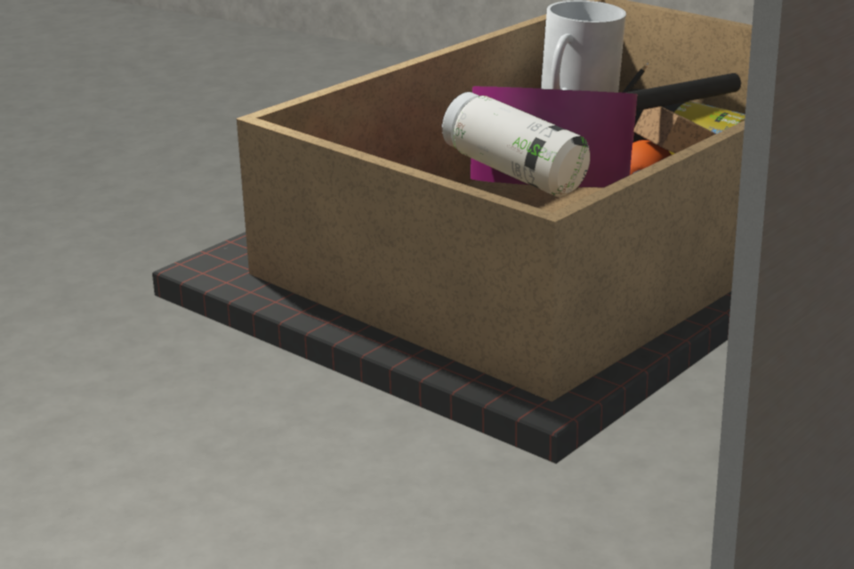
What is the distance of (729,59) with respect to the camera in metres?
1.722

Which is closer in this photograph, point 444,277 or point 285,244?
point 444,277

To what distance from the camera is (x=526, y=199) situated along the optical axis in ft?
5.494

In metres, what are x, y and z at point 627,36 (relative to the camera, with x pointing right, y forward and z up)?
(0.249, 1.813, 0.307)

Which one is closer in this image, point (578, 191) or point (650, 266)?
point (650, 266)

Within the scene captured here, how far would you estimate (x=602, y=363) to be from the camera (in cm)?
131.4

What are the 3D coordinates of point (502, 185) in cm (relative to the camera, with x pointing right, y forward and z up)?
(8.8, 171.5, 11.6)

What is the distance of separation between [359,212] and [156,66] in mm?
3682

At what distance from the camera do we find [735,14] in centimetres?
429.2

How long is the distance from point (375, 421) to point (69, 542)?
2.057 ft

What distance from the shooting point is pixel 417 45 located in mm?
4954

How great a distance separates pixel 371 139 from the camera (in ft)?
5.174

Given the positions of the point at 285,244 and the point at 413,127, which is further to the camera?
the point at 413,127

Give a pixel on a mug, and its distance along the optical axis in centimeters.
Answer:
[583, 46], 164.1 centimeters

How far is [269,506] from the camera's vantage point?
2.544 meters

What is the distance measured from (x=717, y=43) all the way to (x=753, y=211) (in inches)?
30.25

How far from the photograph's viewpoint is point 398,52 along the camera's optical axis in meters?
4.962

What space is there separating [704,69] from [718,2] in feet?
8.760

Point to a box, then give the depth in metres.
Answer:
(670,130), 1.569 metres
